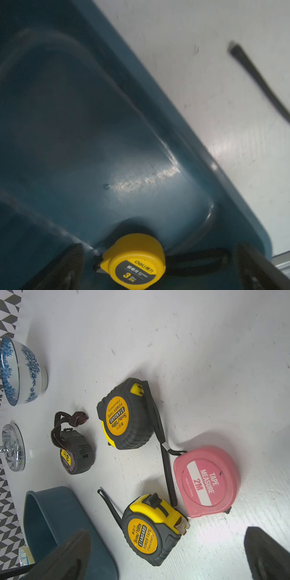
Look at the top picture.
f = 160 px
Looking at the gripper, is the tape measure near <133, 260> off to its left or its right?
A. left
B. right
A.
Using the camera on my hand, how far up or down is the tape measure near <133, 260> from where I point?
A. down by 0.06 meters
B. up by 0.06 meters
A.
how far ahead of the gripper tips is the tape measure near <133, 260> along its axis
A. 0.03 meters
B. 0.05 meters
A.
